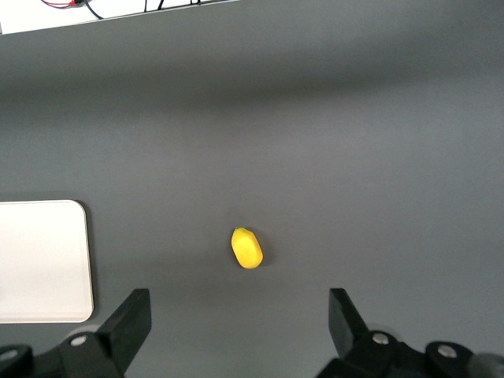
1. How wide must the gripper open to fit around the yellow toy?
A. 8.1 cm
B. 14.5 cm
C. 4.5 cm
C
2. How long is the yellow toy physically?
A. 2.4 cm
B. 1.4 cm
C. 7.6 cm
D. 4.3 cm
C
